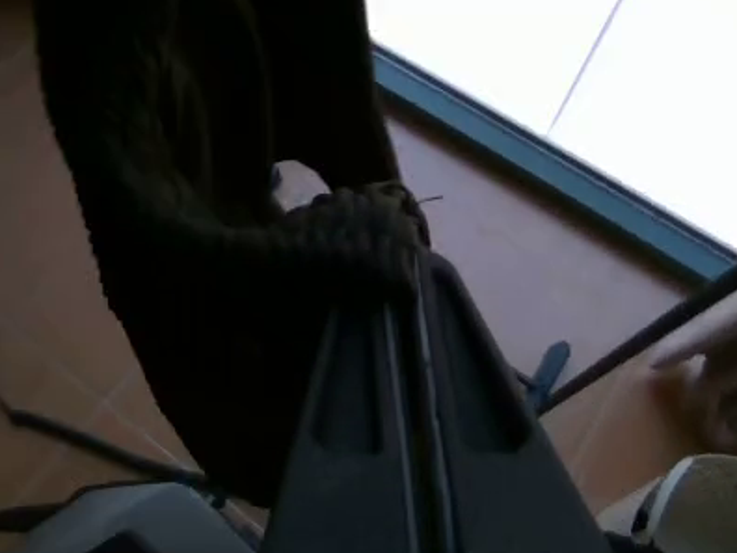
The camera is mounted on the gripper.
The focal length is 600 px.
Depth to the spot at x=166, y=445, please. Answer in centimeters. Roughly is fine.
122 cm.
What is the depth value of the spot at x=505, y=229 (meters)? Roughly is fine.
1.50 m.
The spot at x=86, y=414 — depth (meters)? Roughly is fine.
1.24 m.
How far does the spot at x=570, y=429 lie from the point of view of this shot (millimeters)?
1355 mm.
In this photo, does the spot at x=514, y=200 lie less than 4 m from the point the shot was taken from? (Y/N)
Y.
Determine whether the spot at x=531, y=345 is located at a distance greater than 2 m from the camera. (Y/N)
N.
